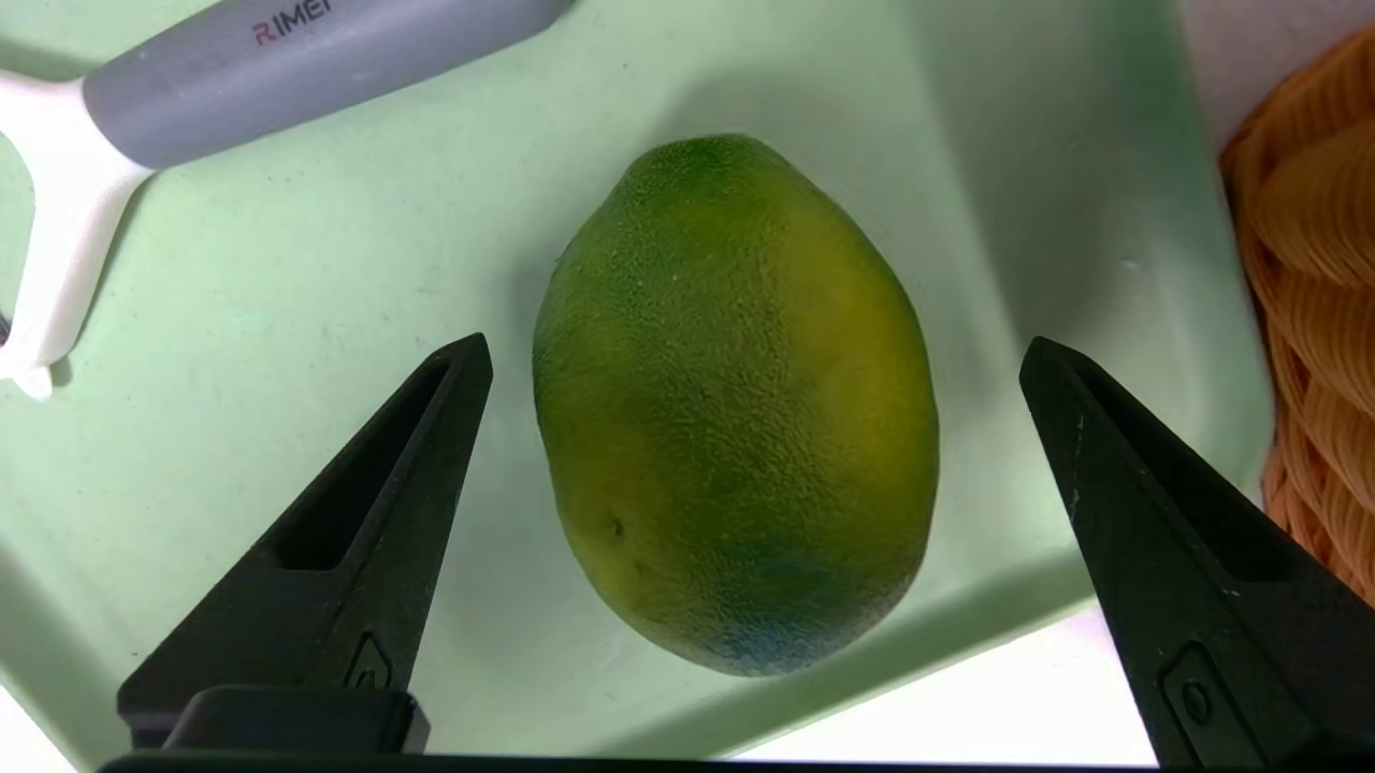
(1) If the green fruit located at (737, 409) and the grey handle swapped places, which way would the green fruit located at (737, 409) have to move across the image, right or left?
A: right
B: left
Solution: B
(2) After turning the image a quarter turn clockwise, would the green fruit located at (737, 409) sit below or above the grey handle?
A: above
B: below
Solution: B
